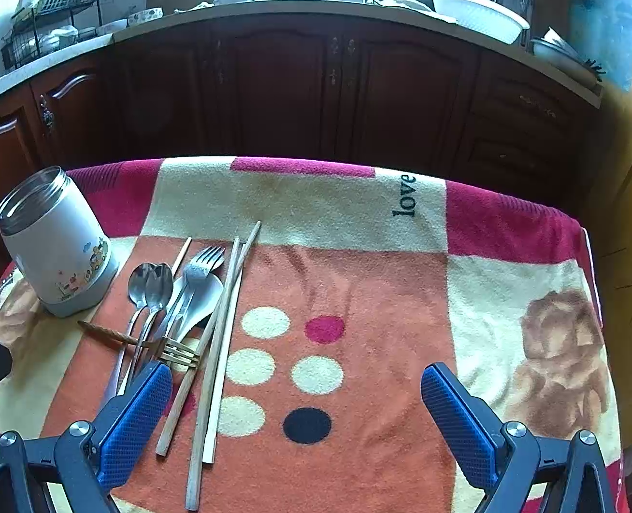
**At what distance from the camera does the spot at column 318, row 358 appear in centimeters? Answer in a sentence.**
The camera is 22.5cm from the spot at column 318, row 358.

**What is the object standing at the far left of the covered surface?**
a white canister with a floral design

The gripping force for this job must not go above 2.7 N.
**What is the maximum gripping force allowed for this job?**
The gripping force must not go above 2.7 N.

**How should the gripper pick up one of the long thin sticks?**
grip it gently across its narrow width

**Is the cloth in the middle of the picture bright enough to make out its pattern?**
Yes, the cloth is well lit and its pattern is easy to make out.

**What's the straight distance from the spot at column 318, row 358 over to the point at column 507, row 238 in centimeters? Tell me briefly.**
~26.1cm

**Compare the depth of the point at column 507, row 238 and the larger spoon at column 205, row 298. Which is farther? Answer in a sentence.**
The point at column 507, row 238 lies farther out.

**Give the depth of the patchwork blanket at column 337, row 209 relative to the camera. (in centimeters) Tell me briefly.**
About 31.2cm from the camera.

